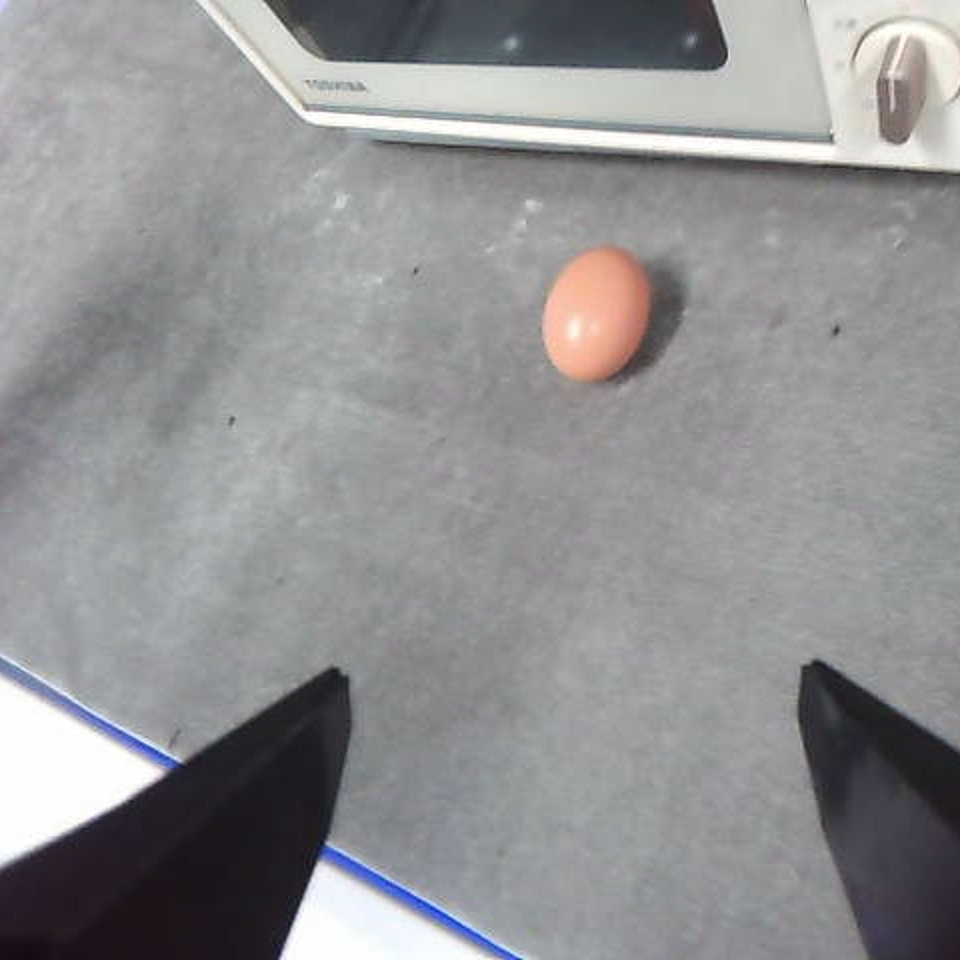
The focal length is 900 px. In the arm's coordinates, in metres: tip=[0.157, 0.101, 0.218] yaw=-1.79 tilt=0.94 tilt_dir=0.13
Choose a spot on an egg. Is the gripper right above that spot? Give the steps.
Egg: at (601, 299)
Spot straight below the gripper: (839, 848)
Offset right in the picture: about -0.059 m
Offset up in the picture: about 0.202 m
Picture right, in the arm's axes = (cos(yaw), sin(yaw)) = (cos(-1.79), sin(-1.79)) = (-0.217, -0.976)
Picture up, in the arm's axes = (-sin(yaw), cos(yaw)) = (0.976, -0.217)
Move = offset right * picture right + offset up * picture up = -0.059 * (-0.217, -0.976) + 0.202 * (0.976, -0.217) = (0.210, 0.014) m
Target = tip + move = (0.157, 0.101) + (0.210, 0.014) = (0.367, 0.115) m
Distance to move = sqrt(0.210^2 + 0.014^2) = 0.210 m
Lined up (within 0.02 m)? 0.210 >= 0.02, so no
